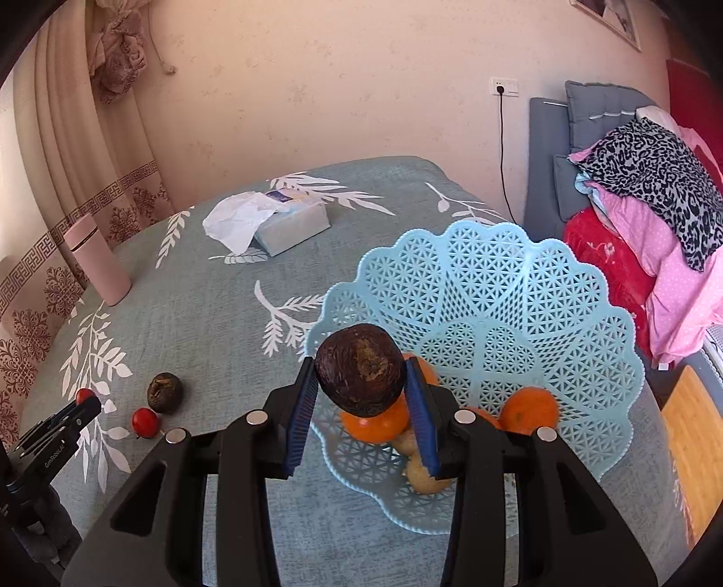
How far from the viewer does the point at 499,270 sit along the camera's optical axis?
207mm

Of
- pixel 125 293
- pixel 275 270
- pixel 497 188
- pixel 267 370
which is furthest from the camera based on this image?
pixel 497 188

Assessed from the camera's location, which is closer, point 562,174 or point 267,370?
point 267,370

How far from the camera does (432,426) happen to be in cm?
7.5

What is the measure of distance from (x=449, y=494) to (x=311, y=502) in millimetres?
85

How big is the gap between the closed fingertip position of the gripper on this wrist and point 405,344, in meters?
0.088

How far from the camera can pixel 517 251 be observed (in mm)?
195

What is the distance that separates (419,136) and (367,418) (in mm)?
1158

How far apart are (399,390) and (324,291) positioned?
0.180m

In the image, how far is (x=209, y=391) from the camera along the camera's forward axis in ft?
0.683

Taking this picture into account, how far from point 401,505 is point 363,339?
81 millimetres

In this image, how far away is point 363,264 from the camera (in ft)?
0.675

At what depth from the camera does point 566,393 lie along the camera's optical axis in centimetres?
14.1

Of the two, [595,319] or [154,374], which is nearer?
[595,319]

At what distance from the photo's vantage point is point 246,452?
0.202 feet

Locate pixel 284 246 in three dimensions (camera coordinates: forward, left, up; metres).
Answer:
(0.337, 0.093, 0.063)

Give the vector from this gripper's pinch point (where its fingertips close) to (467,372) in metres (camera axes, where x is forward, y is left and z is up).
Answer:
(0.052, -0.076, -0.018)

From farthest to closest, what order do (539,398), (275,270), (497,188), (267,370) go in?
(497,188) > (275,270) > (267,370) > (539,398)

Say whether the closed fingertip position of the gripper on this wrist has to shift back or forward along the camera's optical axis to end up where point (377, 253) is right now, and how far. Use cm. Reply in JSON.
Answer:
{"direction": "forward", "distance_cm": 8.0}

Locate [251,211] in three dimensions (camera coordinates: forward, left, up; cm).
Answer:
(31.4, 13.1, 10.4)

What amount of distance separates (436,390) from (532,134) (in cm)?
149.8

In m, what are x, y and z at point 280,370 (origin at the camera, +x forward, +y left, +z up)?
(0.216, 0.064, -0.060)

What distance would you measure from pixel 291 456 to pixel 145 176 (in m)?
1.182

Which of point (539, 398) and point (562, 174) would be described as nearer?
point (539, 398)

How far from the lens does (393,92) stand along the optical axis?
86.4 centimetres

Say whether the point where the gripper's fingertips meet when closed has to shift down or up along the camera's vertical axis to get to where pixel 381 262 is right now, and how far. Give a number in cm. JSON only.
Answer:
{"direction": "up", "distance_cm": 6.2}

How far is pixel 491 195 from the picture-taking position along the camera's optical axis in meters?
1.234
